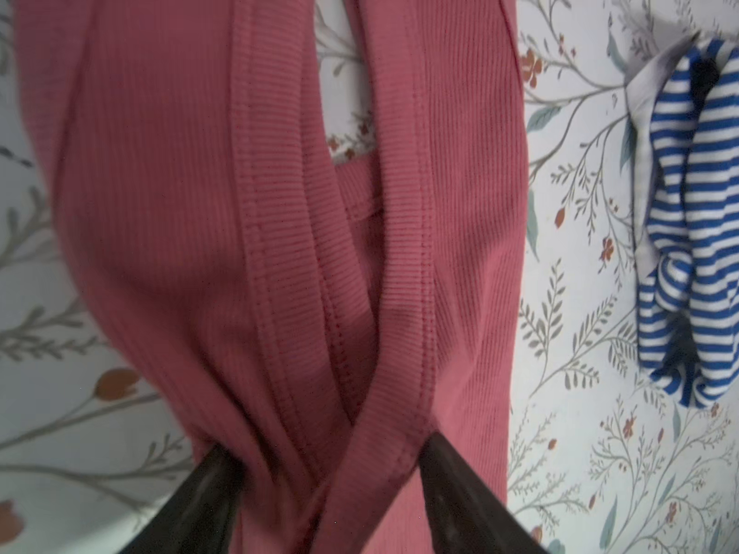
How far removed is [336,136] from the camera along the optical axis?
0.326 ft

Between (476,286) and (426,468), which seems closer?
(426,468)

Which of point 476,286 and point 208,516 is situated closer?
point 208,516

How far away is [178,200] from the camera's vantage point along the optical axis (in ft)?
0.247

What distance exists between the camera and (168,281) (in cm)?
7.6

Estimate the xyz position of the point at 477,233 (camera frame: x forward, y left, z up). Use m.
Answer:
(0.123, -0.040, 0.016)

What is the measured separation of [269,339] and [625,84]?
0.705 feet

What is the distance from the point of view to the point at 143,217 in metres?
0.072

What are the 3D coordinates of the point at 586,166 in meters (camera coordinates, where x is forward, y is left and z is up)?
(0.167, -0.107, 0.052)

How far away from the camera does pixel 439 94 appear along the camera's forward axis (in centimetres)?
11.3

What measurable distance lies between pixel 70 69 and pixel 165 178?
0.099 feet

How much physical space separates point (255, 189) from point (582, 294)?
17.1 centimetres

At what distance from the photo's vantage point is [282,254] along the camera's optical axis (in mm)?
86

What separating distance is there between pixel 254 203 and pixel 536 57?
14.1cm

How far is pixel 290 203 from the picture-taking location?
87mm

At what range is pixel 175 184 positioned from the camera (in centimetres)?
7.5

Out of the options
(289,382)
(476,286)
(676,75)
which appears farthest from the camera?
(676,75)
